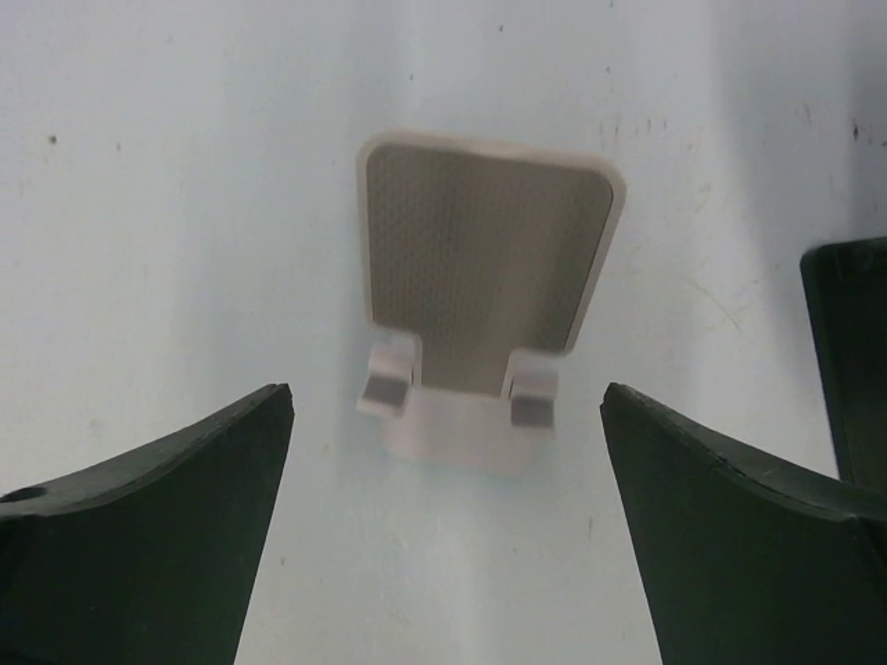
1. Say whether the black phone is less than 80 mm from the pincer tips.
Nope
